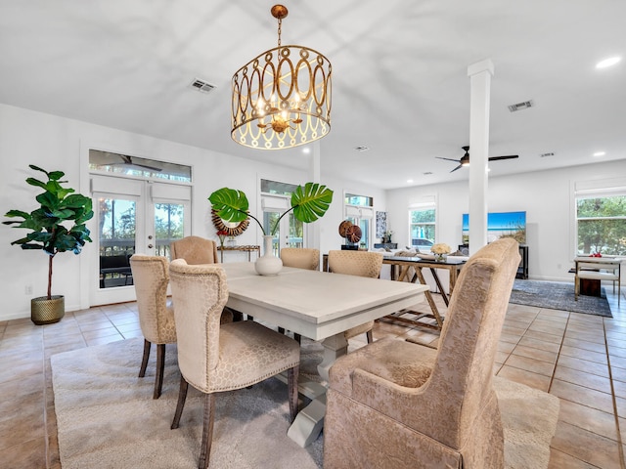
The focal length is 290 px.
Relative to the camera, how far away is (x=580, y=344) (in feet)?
9.12

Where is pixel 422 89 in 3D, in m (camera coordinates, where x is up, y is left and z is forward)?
(1.59, -1.20, 3.13)

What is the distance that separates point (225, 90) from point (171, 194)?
7.86 feet

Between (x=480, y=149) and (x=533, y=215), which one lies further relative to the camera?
(x=533, y=215)

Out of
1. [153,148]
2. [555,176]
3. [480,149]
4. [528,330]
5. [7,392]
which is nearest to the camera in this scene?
[7,392]

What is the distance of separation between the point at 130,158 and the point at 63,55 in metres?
2.08

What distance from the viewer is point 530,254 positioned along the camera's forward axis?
7.14m

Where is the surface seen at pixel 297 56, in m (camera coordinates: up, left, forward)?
(1.61, 0.14, 2.57)

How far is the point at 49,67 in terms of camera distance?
108 inches

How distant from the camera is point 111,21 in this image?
84.7 inches

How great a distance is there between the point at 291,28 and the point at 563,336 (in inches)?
155

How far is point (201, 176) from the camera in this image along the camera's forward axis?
5.23 metres

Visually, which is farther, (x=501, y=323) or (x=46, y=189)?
(x=46, y=189)

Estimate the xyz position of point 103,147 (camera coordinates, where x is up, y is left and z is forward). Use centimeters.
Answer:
(127, 305, 415)

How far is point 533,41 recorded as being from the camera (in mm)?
2330

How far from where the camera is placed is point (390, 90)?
3.13 meters

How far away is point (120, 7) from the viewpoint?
200cm

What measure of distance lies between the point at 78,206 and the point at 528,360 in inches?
194

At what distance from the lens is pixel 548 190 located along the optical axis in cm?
690

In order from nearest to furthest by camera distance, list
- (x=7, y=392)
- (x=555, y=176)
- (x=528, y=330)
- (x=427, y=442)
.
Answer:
1. (x=427, y=442)
2. (x=7, y=392)
3. (x=528, y=330)
4. (x=555, y=176)

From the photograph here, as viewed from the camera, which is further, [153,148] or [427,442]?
[153,148]

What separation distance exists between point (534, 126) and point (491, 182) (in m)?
3.86

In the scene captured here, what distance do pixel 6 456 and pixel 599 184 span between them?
31.0 feet
